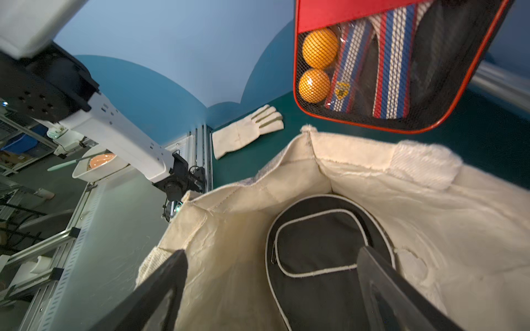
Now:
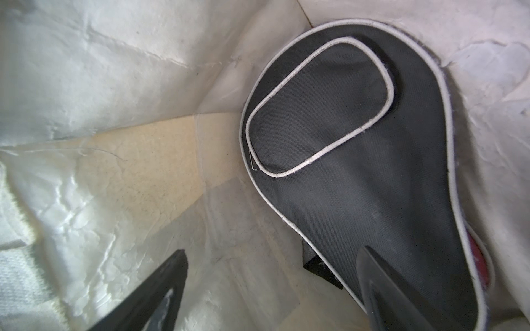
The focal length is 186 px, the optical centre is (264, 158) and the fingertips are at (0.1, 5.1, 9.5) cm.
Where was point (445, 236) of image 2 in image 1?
out of view
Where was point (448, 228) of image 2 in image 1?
out of view
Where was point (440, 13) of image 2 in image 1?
[395, 225]
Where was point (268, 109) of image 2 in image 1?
[295, 227]
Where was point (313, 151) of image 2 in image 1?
[317, 268]
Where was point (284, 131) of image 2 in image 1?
[301, 246]
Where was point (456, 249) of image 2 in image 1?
out of view
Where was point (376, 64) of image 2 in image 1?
[362, 234]
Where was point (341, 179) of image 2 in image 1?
[329, 296]
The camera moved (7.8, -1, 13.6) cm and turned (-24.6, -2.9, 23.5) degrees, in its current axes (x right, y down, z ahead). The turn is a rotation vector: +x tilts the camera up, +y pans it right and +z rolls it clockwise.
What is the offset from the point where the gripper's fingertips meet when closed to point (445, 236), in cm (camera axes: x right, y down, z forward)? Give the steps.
Match in image 1: out of view, so can't triangulate
Estimated depth ≈ 14.6 cm
Right of the camera ≈ 14.3 cm
Down from the camera ≈ 5.8 cm
From the fingertips = (right, down, depth) - fingertips = (14.3, 5.8, 14.6) - (0.1, 5.1, 9.5) = (14.2, 0.7, 5.1) cm
Would closing now pinch that exact spot? no
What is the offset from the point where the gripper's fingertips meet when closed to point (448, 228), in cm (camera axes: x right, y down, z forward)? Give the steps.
Match in image 1: out of view, so can't triangulate
Estimated depth ≈ 14.5 cm
Right of the camera ≈ 14.4 cm
Down from the camera ≈ 5.1 cm
From the fingertips = (right, down, depth) - fingertips = (14.4, 5.1, 14.5) - (0.1, 5.1, 9.5) = (14.3, 0.0, 5.0) cm
Would closing now pinch that exact spot? no
